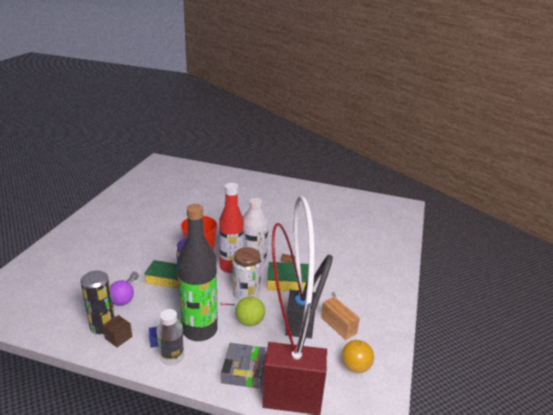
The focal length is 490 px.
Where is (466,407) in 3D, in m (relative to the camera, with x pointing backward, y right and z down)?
(-1.876, 0.731, 0.771)

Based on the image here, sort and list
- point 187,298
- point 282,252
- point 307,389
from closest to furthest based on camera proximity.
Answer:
point 307,389 → point 187,298 → point 282,252

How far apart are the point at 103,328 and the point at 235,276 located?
294 mm

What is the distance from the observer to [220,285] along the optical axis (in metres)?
1.17

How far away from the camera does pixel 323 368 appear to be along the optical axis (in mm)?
820

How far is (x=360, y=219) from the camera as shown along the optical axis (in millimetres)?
1469

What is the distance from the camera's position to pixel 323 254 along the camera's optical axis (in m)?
1.30

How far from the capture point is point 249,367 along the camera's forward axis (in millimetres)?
923

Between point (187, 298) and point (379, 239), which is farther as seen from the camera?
point (379, 239)

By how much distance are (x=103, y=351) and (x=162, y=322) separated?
165mm

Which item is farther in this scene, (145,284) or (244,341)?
(145,284)

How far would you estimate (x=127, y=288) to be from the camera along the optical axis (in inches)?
42.24

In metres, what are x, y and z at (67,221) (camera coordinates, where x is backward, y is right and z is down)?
(-1.380, -0.592, 0.040)

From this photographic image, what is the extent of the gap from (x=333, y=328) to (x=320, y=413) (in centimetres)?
22.2

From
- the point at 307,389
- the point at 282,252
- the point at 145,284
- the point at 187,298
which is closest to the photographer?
the point at 307,389

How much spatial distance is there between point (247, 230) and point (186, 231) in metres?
0.16

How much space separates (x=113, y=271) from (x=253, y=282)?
1.194 ft

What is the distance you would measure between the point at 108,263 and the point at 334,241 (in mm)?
602

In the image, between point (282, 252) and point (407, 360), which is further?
point (282, 252)

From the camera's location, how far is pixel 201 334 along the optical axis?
3.293 ft

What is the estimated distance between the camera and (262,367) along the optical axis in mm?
927

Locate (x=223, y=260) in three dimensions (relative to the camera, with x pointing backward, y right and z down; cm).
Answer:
(-120.2, -13.1, 13.1)

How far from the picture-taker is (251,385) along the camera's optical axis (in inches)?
35.98
